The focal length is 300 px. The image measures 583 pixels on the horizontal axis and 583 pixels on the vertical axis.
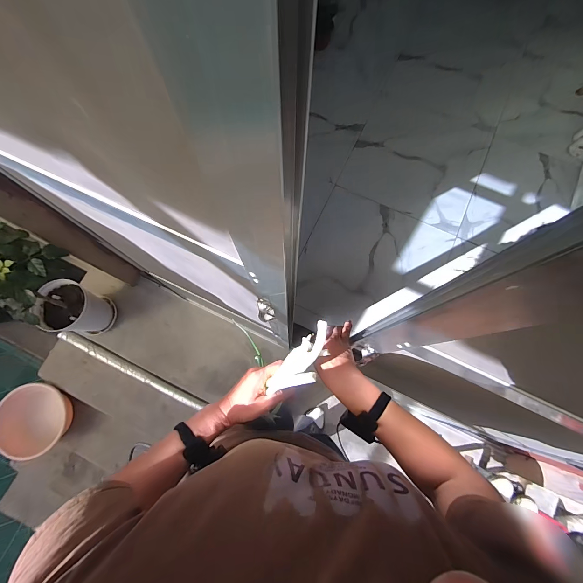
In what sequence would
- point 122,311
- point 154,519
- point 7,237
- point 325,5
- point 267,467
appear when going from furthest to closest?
1. point 325,5
2. point 122,311
3. point 7,237
4. point 267,467
5. point 154,519

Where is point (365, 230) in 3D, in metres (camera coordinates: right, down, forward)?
(0.451, -0.368, 1.812)

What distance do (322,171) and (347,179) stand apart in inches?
6.54

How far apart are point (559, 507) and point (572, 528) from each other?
91mm

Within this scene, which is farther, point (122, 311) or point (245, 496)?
point (122, 311)

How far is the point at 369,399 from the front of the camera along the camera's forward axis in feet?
1.770

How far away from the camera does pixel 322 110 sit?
2099 mm

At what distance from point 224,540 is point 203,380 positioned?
153.4 centimetres

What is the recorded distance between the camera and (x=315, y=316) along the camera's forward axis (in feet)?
5.748

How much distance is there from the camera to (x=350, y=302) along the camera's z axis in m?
1.797

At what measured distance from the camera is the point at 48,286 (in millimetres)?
1398

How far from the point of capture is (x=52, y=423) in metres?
1.573

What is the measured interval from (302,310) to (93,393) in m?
1.317

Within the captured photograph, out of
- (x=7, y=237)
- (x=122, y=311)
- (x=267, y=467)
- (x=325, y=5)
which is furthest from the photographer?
(x=325, y=5)

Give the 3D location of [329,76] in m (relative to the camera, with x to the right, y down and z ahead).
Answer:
(0.257, -1.432, 2.017)

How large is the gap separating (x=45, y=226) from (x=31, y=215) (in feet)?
0.240

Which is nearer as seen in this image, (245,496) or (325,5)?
(245,496)

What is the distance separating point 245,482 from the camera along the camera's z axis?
312mm

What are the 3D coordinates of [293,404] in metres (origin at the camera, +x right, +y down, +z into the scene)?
(0.011, 0.585, 1.529)

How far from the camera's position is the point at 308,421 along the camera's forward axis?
59.06 inches

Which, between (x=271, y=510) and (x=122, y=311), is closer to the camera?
(x=271, y=510)

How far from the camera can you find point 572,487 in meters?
1.123

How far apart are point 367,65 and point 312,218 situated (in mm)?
1181
